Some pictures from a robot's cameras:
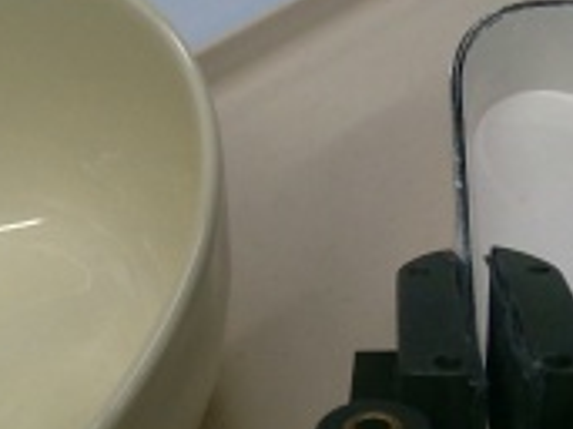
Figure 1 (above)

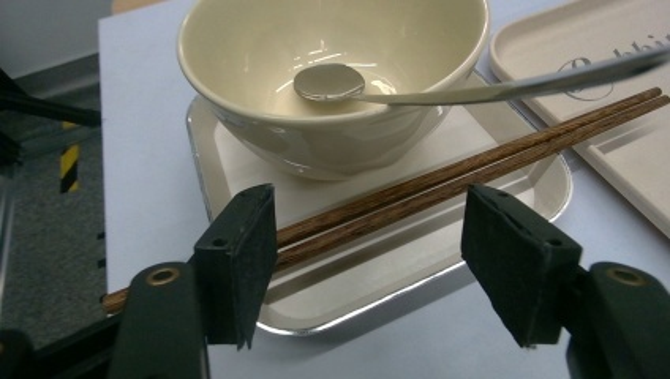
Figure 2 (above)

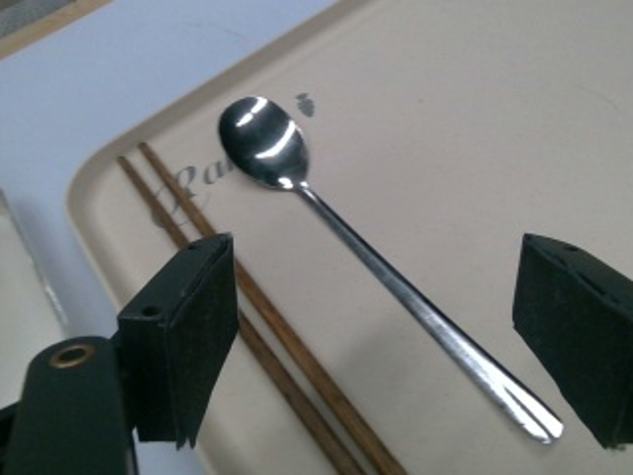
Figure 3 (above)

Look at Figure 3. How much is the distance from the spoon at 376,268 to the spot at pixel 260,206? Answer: Around 0.061 m.
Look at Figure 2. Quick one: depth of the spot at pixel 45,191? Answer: The camera is 0.971 m from the spot at pixel 45,191.
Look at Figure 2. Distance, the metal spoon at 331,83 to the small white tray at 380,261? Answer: Approximately 0.095 m.
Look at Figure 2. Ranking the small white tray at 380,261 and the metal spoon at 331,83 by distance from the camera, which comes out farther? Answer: That would be the metal spoon.
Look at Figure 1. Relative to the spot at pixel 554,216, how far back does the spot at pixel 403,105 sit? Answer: 0.055 m, approximately.
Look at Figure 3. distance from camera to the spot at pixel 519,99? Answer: About 0.198 m from the camera.
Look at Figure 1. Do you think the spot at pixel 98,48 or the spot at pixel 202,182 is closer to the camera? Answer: I'd say the spot at pixel 202,182.
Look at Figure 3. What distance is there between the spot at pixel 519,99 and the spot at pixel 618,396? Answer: I get 0.166 m.
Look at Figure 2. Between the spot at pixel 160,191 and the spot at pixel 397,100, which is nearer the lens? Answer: The spot at pixel 397,100.
